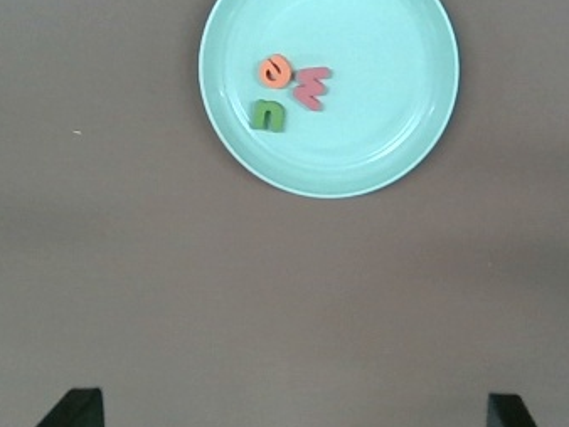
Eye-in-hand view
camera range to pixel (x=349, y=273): 57 centimetres
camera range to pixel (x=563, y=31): 49 centimetres
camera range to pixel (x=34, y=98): 55 centimetres
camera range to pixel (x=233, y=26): 50 centimetres
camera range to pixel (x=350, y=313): 58 centimetres
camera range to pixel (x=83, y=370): 63 centimetres
